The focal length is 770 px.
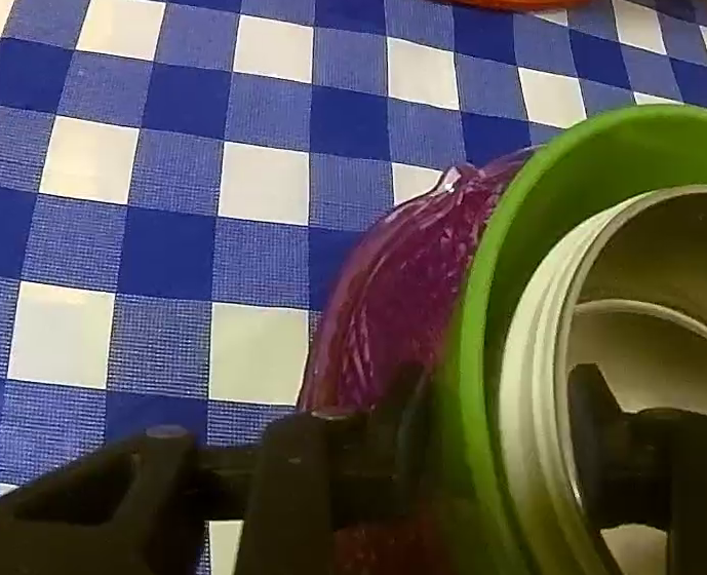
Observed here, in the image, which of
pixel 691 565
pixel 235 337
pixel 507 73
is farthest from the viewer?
pixel 507 73

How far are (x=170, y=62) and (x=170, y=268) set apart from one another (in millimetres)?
75

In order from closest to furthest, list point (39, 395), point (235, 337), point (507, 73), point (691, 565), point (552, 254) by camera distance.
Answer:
point (691, 565) → point (552, 254) → point (39, 395) → point (235, 337) → point (507, 73)

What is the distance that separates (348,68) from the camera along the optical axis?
26.3 cm

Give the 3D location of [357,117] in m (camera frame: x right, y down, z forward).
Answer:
(0.001, -0.057, 0.255)

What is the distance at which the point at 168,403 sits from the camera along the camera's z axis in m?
0.197

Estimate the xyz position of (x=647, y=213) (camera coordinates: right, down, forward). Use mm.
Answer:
(60, -15, 148)

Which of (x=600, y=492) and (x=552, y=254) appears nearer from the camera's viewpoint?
(x=600, y=492)

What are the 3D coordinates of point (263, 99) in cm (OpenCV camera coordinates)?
(-3.1, -6.1, 24.8)

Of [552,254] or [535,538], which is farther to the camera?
[552,254]

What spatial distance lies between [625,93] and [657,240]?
0.162 m

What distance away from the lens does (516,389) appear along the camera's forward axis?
0.396ft

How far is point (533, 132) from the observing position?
274 millimetres

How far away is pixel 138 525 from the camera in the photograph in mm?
78

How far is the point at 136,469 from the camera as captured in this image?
9.3cm

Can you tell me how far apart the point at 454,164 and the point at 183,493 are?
18.7 centimetres

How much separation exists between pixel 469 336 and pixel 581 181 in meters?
0.049

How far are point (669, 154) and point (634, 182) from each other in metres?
0.011

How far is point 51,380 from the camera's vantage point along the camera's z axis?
190 millimetres

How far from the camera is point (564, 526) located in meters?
0.107

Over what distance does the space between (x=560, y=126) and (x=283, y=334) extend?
0.140m

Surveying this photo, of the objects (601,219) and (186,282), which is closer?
(601,219)

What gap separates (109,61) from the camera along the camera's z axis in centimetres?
23.7
